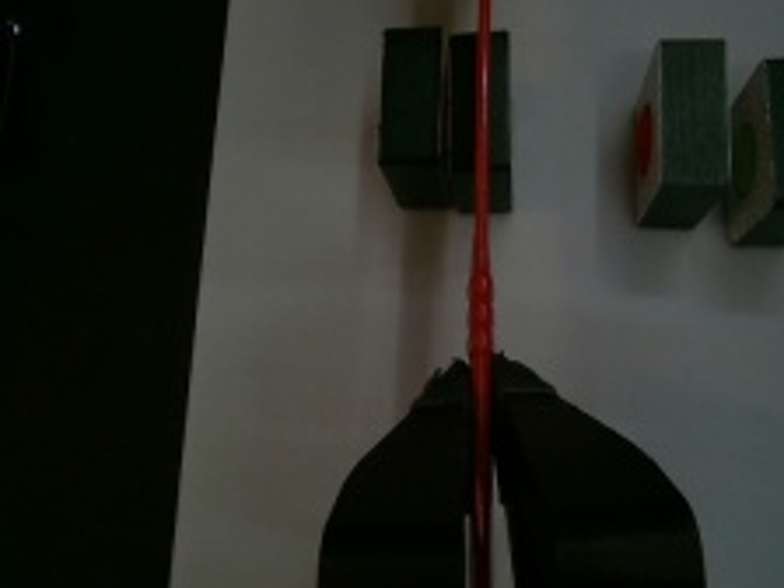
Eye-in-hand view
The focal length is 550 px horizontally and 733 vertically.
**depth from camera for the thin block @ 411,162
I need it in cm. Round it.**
15

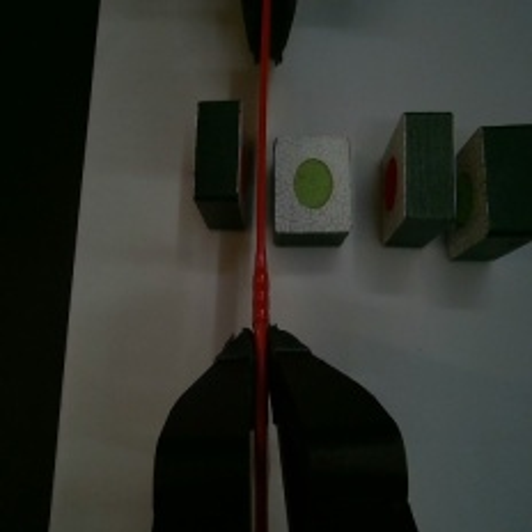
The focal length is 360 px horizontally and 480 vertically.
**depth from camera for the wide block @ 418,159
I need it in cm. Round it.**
13

